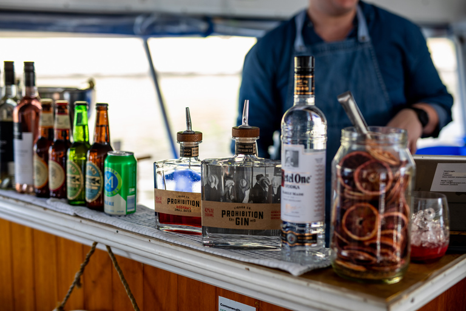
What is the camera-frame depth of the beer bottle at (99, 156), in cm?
111.5
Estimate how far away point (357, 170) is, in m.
0.688
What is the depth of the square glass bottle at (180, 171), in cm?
95.7
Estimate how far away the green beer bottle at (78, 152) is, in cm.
116.3
